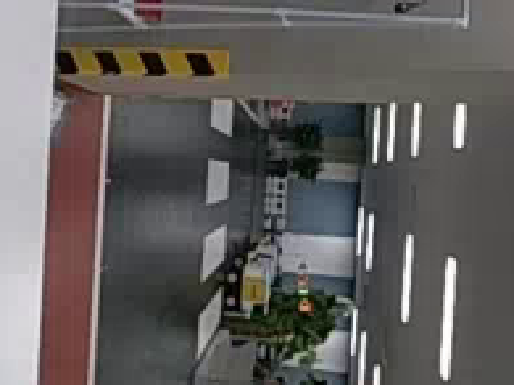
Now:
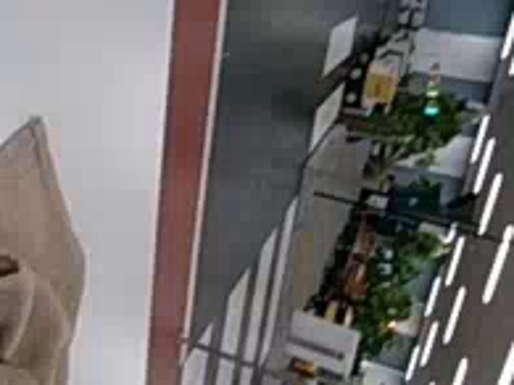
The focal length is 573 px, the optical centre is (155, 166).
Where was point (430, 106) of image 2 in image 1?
[304, 304]
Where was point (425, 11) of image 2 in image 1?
[286, 217]
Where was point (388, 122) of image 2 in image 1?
[268, 323]
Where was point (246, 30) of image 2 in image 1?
[123, 243]
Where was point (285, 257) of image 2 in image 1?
out of view
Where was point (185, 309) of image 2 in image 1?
out of view
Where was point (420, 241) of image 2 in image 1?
out of view
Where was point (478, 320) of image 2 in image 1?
out of view
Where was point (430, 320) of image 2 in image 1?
out of view
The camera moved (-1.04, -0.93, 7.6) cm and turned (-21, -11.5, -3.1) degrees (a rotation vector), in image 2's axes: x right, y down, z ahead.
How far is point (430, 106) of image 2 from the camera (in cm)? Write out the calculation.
In image 1: (304, 304)
Lens distortion: small
With the camera's turn undone = (304, 304) rotated by (21, 11.5, 3.1) degrees = (429, 104)
Disparity in y = 104 − 106 = -2 px, too small to triangulate
Estimated depth ≈ 885.7 cm
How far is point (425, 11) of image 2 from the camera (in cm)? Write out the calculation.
In image 1: (286, 217)
Lens distortion: small
With the camera's turn undone = (286, 217) rotated by (21, 11.5, 3.1) degrees = (426, 9)
Disparity in y = 9 − 11 = -2 px, too small to triangulate
Estimated depth ≈ 1321.5 cm
